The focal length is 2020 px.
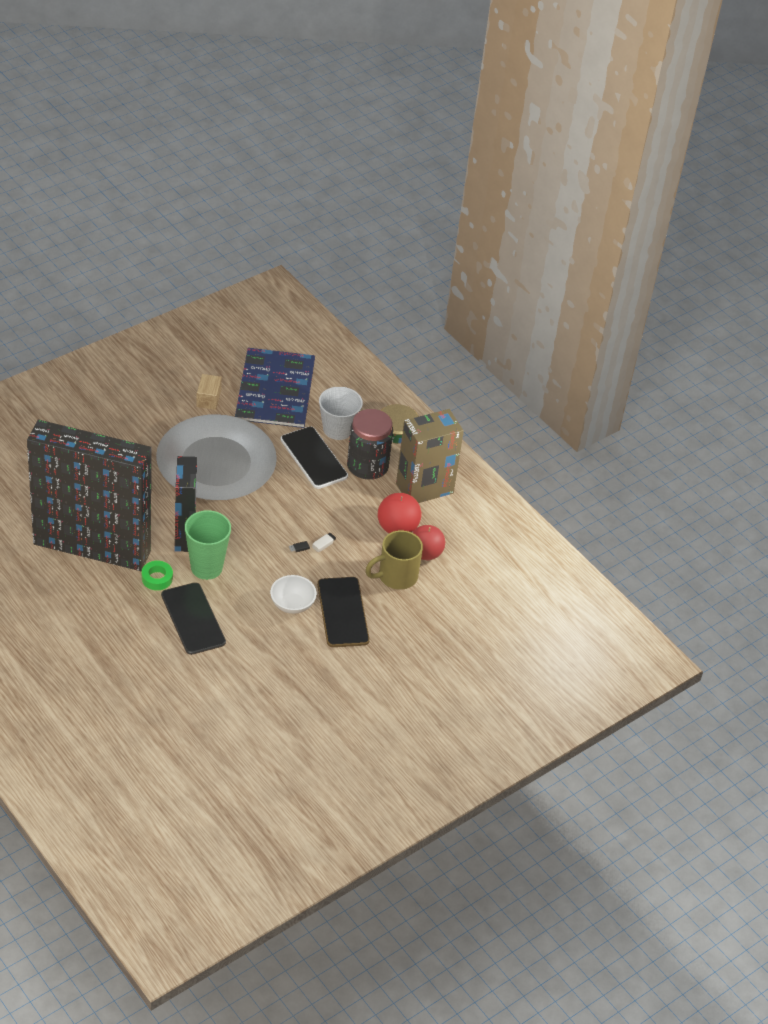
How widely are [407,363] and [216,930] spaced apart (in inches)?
88.86

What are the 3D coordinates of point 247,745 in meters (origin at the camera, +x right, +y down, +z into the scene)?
(-0.235, 0.402, 3.489)

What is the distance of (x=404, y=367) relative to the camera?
5195 millimetres

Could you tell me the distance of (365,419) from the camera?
3.884 meters

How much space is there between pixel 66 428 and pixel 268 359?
66.6 centimetres

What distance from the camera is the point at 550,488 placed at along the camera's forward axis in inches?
194.65

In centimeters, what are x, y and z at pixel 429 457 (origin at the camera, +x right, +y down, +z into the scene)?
(8.6, -10.3, 382.7)

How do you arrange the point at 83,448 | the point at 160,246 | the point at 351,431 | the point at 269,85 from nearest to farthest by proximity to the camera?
the point at 83,448
the point at 351,431
the point at 160,246
the point at 269,85

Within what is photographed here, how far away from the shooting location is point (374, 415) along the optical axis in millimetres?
3894

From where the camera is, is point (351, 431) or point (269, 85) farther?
point (269, 85)

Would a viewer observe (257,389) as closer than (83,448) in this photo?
No

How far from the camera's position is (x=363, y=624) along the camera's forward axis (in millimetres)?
3685

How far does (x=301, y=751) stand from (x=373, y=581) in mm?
416

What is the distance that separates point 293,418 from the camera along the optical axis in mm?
4030

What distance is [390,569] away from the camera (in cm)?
372.7

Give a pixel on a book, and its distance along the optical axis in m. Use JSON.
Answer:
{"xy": [275, 387], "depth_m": 4.086}

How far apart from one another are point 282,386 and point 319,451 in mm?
193

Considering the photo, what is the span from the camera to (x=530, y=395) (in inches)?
200.72

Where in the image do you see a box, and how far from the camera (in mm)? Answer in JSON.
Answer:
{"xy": [429, 456], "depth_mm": 3825}
